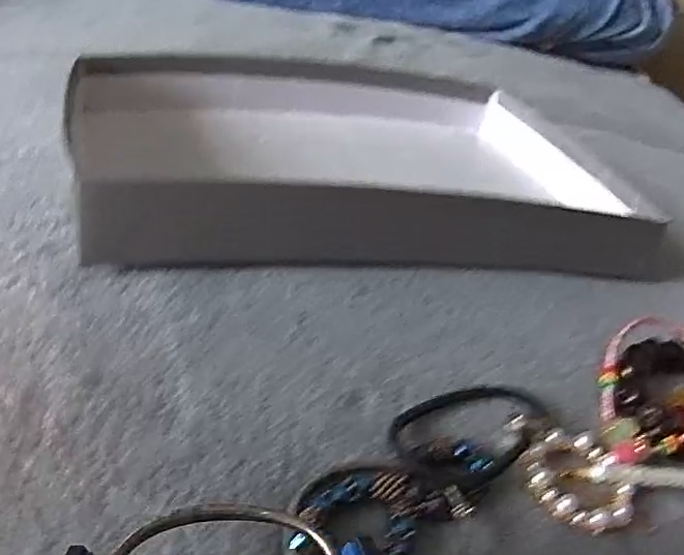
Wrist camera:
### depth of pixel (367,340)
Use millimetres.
~224 mm

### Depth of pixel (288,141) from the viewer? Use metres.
~0.368 m

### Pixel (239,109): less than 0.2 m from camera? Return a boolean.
false

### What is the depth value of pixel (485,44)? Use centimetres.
~92.4 cm

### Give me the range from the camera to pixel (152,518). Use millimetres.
~142 mm

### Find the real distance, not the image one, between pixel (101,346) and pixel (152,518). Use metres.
~0.069 m

